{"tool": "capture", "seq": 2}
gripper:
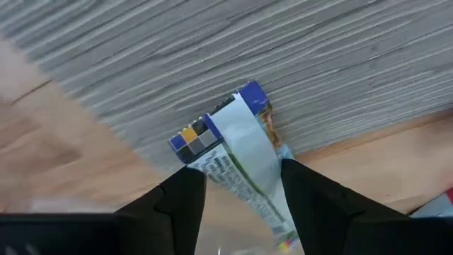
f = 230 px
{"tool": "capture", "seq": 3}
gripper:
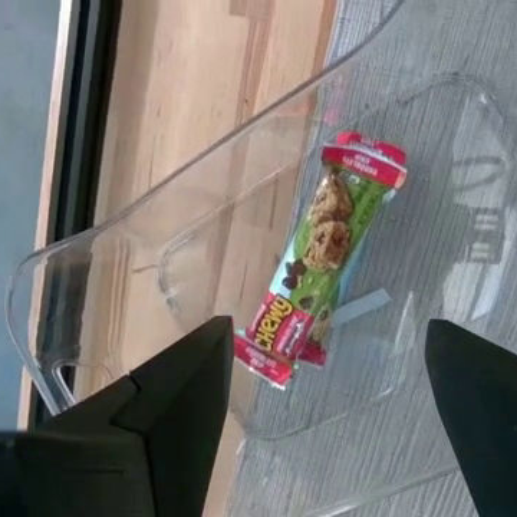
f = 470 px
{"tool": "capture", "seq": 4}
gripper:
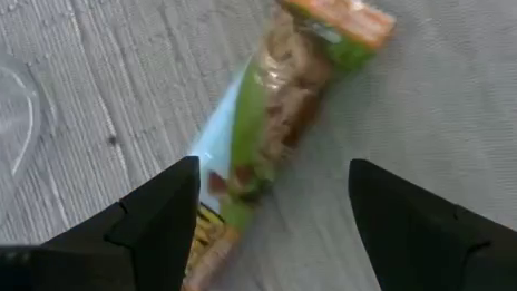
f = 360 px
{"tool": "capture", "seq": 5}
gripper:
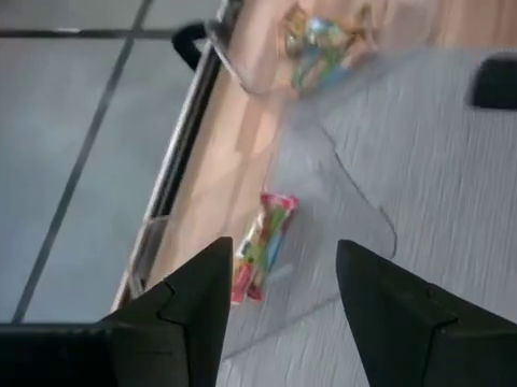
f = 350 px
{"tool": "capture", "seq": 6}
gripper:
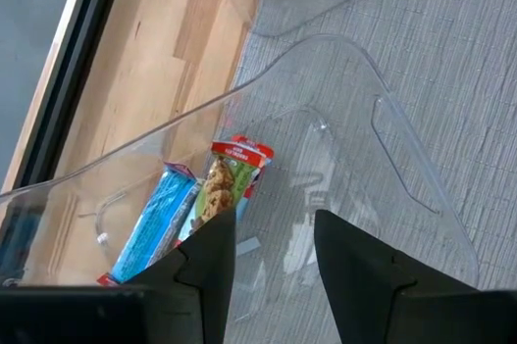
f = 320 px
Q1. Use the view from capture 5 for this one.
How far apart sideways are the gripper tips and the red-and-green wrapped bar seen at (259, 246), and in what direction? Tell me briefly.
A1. Just about 0.011 meters left.

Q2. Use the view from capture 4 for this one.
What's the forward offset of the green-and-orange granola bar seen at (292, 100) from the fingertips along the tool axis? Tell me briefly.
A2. Looks like 0.018 meters.

